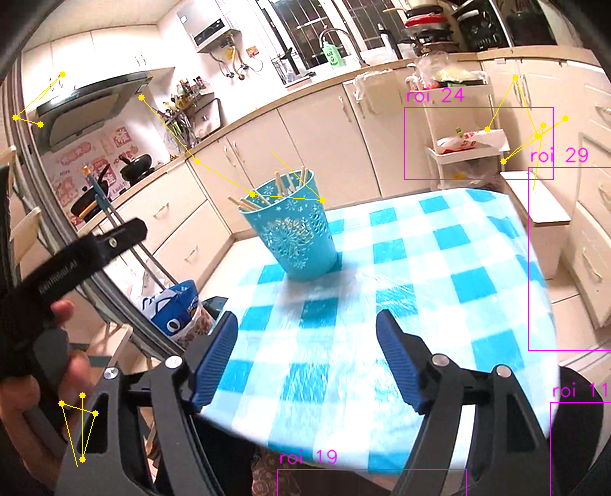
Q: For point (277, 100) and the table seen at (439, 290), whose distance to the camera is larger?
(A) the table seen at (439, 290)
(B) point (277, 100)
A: B
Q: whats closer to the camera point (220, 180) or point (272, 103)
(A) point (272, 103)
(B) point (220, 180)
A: A
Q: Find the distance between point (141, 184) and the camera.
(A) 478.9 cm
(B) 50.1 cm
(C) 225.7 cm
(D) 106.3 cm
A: D
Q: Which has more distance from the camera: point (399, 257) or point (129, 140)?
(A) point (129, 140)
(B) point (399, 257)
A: A
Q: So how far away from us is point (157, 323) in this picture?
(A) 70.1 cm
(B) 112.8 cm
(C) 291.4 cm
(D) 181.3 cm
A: A
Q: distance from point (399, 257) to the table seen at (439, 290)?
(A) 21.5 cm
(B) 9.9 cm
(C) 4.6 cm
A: B
